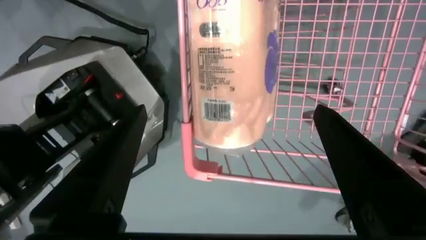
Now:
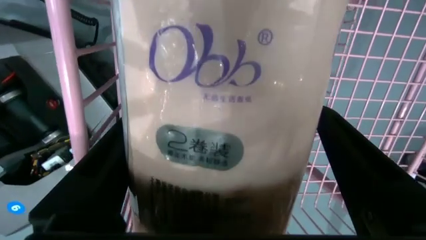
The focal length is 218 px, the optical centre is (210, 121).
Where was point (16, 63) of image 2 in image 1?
[94, 66]
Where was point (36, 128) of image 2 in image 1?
[104, 118]
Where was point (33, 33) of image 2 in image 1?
[107, 43]
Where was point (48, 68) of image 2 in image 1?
[116, 68]
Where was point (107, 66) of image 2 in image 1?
[152, 67]
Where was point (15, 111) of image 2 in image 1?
[92, 103]
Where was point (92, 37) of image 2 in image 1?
[143, 45]
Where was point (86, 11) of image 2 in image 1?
[138, 25]
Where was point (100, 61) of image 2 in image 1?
[148, 63]
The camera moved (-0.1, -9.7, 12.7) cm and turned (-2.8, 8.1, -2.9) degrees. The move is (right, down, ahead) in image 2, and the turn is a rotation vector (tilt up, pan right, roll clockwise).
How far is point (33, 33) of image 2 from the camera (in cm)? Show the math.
In image 1: (107, 43)
Lens distortion: small
Corrected for the turn = (107, 43) rotated by (2.8, -8.1, 2.9) degrees = (69, 17)
Disparity in x = 69 - 33 = 36 px
Pixels from centre = 69 - 210 = -141 px
Depth = (focal length * move right - pixels from centre * move ahead) / disparity = (218 * (-0.1) - (-141) * 12.7) / 36 = (-21.8 - (-1790.7)) / 36 = 1768.9 / 36 = 49.1 cm
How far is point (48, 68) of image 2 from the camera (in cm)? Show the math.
In image 1: (116, 68)
Lens distortion: small
Corrected for the turn = (116, 68) rotated by (2.8, -8.1, 2.9) degrees = (79, 46)
Disparity in x = 79 - 48 = 31 px
Pixels from centre = 79 - 210 = -131 px
Depth = (focal length * move right - pixels from centre * move ahead) / disparity = (218 * (-0.1) - (-131) * 12.7) / 31 = (-21.8 - (-1663.7)) / 31 = 1641.9 / 31 = 53.0 cm
